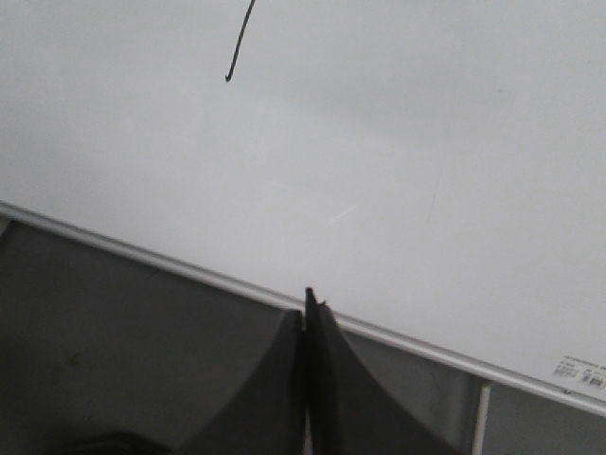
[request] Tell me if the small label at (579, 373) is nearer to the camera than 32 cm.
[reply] no
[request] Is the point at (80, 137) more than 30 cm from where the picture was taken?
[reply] yes
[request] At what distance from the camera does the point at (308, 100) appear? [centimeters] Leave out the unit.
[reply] 37.9
